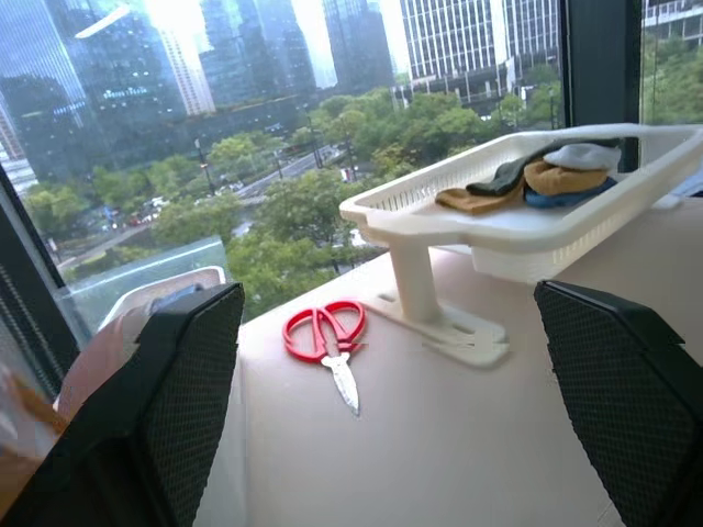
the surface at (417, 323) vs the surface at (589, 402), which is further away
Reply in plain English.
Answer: Between the surface at (417, 323) and the surface at (589, 402), the one lying at greater depth is the surface at (417, 323).
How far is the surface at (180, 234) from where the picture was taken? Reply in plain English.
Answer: By my estimate, the surface at (180, 234) is 0.775 m from the camera.
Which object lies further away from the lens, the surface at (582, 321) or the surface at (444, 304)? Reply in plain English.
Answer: Between the surface at (444, 304) and the surface at (582, 321), the one that lies farther from the camera is the surface at (444, 304).
